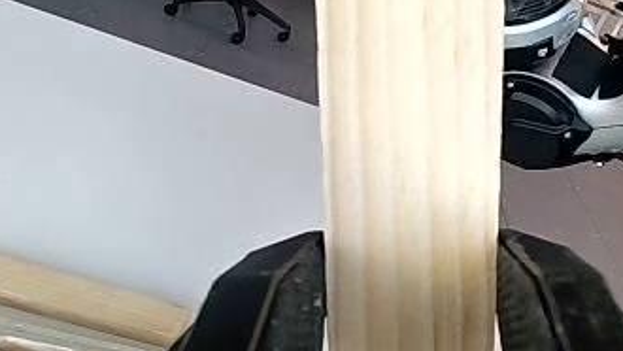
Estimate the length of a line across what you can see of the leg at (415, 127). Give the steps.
Actual span ≈ 3.0 cm
Edges: (321, 127), (501, 127)
Span in the image = 501 - 321 = 180 px
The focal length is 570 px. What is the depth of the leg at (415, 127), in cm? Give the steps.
Depth = focal length * actual span / span in the image = 570 * 3.0 / 180 = 9.5 cm
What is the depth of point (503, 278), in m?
0.092
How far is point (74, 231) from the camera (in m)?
0.357
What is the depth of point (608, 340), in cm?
6.5
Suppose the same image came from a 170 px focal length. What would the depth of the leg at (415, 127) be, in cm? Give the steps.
Depth = focal length * actual span / span in the image = 170 * 3.0 / 180 = 2.8 cm
